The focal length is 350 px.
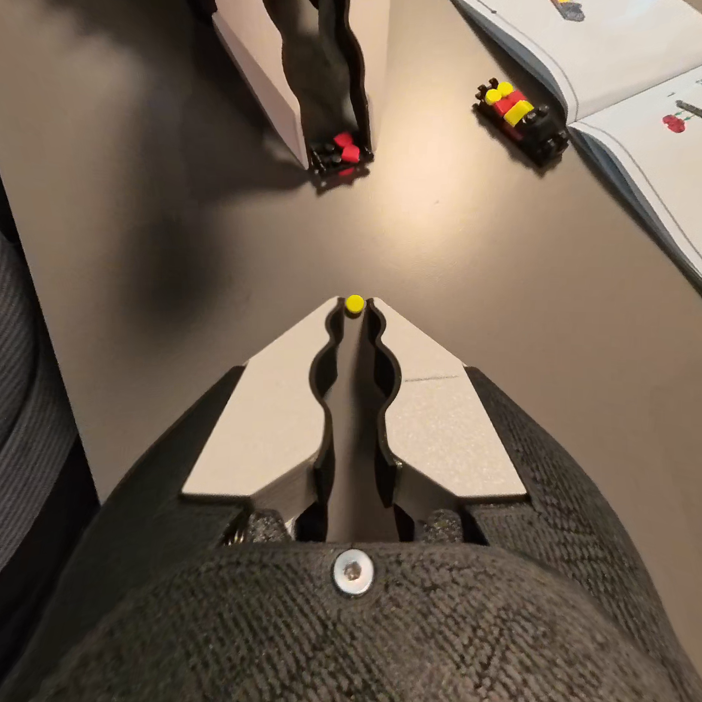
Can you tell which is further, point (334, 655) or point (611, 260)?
point (611, 260)

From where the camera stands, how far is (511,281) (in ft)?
0.516

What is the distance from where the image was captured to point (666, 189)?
158 millimetres

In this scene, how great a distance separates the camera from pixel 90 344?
0.499 ft

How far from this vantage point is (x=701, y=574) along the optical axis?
0.130 meters

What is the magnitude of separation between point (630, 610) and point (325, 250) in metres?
0.149

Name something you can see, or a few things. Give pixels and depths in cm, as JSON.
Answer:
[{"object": "finished assembly", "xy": [520, 118], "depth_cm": 16.5}, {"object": "plate", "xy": [324, 158], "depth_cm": 16.4}, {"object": "small yellow round stud", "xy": [354, 304], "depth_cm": 15.2}]

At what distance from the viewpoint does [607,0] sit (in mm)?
186

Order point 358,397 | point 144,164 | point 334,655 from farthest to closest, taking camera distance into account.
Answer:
point 144,164, point 358,397, point 334,655

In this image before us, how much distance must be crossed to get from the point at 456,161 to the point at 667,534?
184 mm

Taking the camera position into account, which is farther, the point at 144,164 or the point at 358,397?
the point at 144,164

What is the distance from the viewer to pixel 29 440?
0.715 feet

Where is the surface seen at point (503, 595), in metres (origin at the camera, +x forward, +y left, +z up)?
(0.049, -0.021, -0.033)

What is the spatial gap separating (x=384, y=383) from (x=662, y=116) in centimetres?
20.4

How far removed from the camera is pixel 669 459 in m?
0.139

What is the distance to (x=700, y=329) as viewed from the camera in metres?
0.151

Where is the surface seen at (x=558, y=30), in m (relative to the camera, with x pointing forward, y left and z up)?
(0.178, -0.115, 0.177)

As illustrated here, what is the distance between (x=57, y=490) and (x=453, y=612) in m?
0.281
